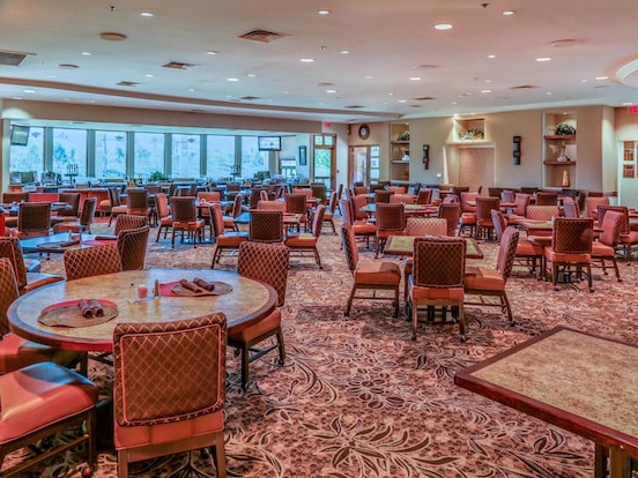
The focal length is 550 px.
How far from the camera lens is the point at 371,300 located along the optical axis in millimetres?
6294

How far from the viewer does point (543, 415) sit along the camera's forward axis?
69.2 inches

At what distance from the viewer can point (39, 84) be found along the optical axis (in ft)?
35.2

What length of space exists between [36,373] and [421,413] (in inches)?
85.9

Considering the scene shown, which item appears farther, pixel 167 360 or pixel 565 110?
pixel 565 110

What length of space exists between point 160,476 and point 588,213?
965 centimetres

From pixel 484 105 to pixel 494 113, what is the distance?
1390mm

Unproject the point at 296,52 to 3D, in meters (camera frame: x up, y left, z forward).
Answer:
(2.59, 0.31, 7.61)

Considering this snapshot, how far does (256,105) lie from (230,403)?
11977 mm

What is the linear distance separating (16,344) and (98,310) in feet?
2.30

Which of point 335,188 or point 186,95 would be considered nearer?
point 186,95

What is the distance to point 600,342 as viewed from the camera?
2.41m

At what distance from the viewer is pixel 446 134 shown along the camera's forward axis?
55.2 ft

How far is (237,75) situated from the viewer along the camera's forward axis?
9715 millimetres

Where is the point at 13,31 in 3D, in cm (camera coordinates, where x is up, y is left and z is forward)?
(248, 365, 660)

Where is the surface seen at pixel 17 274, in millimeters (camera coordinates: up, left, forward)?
(-296, 2530, 4659)

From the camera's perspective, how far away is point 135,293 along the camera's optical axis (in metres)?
3.27

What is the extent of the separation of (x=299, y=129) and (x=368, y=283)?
13557mm

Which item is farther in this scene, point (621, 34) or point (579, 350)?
point (621, 34)

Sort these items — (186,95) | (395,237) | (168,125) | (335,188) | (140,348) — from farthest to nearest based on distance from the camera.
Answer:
(335,188) → (168,125) → (186,95) → (395,237) → (140,348)

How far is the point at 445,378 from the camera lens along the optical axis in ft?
13.1

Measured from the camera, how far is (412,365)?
13.9 ft

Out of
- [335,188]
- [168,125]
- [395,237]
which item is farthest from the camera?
[335,188]
